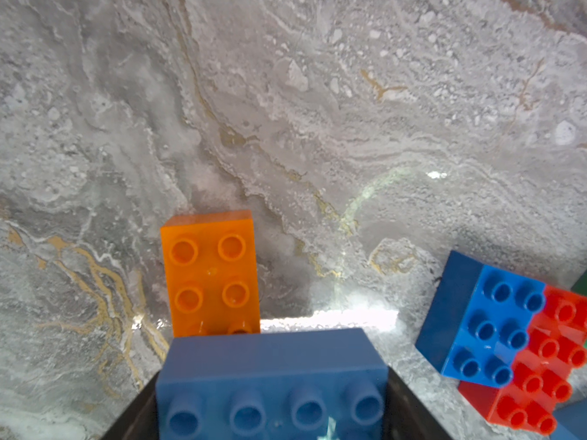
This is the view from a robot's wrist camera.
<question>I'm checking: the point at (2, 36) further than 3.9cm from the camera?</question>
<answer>Yes.</answer>
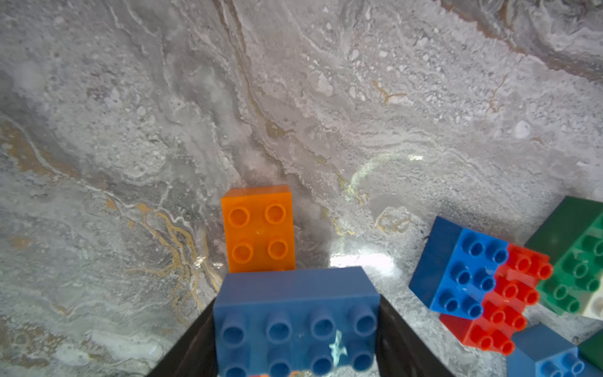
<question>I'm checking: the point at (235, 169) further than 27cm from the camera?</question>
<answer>No.</answer>
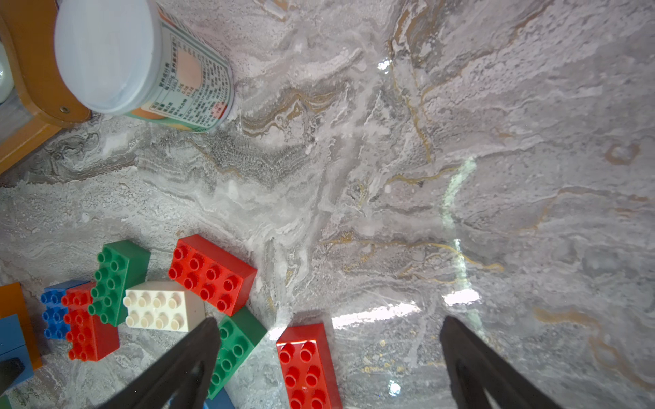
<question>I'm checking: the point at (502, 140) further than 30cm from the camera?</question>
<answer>No.</answer>
